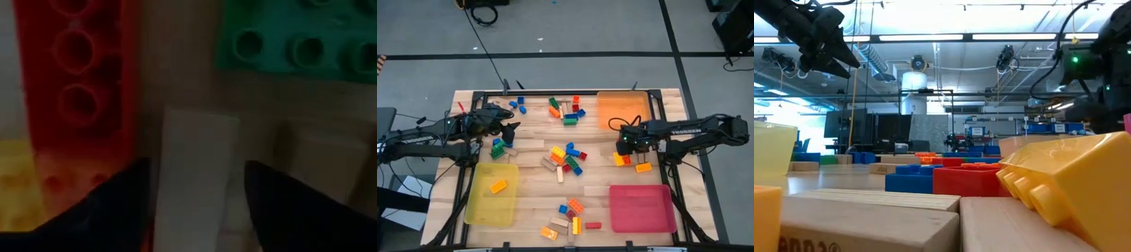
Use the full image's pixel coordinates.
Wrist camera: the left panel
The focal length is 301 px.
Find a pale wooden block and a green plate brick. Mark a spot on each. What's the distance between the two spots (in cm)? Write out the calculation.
Pale wooden block: pixel (194, 180), depth: about 11.2 cm
Green plate brick: pixel (331, 18), depth: about 8.2 cm
Offset in the image plane: about 6.2 cm
Depth offset = 11.2 - 8.2 = 3.0 cm
Distance = sqrt(offset in the image plane^2 + depth offset^2) = sqrt(6.2^2 + 3.0^2) = 6.9 cm
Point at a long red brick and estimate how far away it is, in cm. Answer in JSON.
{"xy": [79, 60], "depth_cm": 9.1}
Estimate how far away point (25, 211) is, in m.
0.109
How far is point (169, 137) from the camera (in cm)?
10.8
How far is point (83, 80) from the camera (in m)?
0.091
